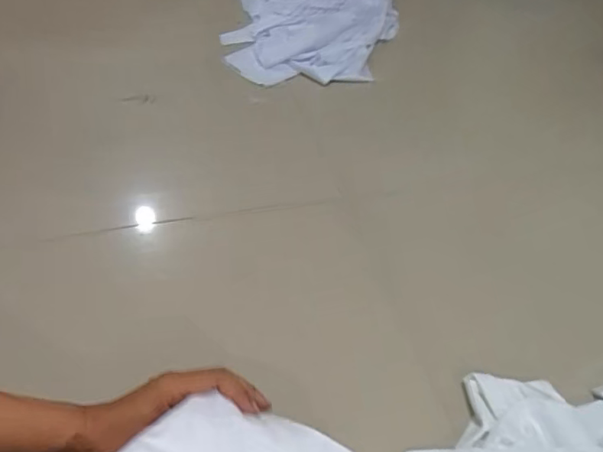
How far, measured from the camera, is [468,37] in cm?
128.1

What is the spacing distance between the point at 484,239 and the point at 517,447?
80.6 centimetres

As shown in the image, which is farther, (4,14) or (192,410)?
(4,14)

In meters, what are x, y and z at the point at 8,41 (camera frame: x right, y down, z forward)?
(-0.689, -0.434, 1.241)

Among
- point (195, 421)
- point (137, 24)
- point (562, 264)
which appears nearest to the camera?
point (195, 421)

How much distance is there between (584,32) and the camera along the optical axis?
1.26 m

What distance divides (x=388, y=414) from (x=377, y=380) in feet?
0.19

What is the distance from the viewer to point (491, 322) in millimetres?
1377

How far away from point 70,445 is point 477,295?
1112mm

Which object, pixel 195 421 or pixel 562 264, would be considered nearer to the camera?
pixel 195 421

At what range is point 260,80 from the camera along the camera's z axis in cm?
108.8

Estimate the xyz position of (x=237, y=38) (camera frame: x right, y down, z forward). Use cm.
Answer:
(-14.1, -41.2, 117.4)

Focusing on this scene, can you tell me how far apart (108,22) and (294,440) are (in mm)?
1073

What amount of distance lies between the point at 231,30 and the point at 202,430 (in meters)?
0.95

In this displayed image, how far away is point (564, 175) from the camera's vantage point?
4.182ft

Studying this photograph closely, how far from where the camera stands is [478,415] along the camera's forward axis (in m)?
0.65

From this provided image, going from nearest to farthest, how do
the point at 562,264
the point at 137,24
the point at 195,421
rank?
the point at 195,421 < the point at 137,24 < the point at 562,264

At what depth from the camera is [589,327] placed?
131.8 centimetres

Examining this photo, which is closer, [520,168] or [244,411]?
[244,411]

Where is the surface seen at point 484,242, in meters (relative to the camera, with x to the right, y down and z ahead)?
(0.445, 0.039, 1.361)

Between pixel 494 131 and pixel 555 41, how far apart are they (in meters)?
0.25

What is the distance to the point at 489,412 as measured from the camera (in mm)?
643

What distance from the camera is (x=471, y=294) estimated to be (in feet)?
4.57
